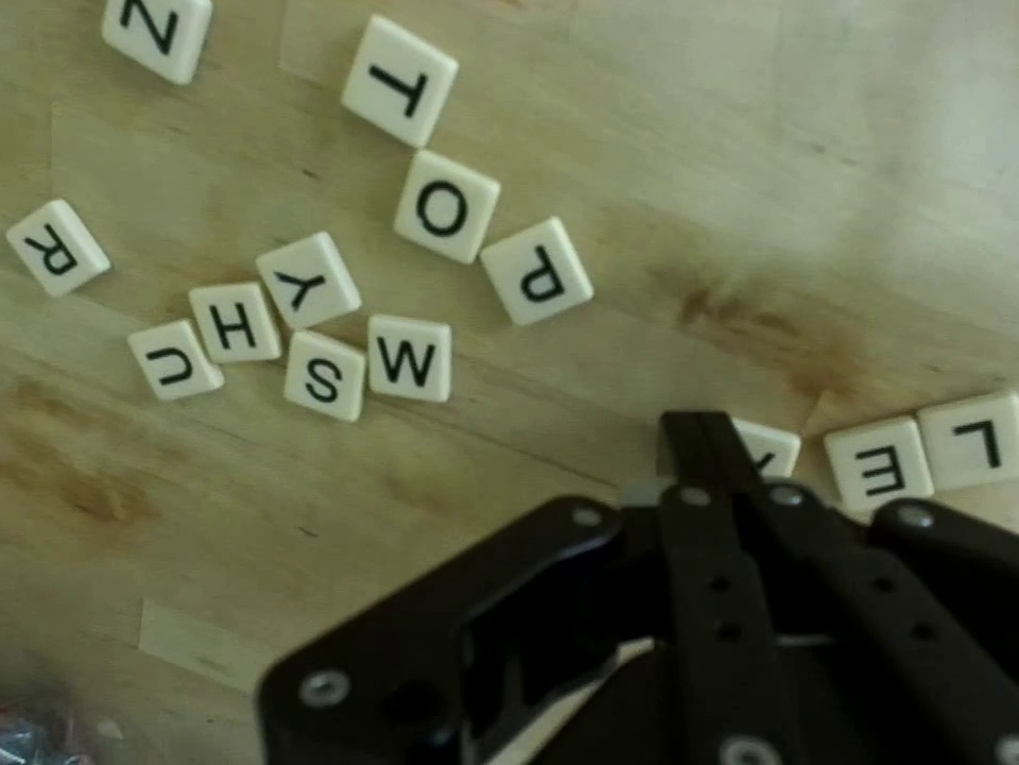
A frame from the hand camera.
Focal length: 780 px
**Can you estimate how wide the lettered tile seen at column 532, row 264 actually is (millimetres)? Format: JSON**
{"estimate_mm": 19}

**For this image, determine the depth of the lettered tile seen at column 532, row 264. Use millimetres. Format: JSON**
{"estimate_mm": 164}

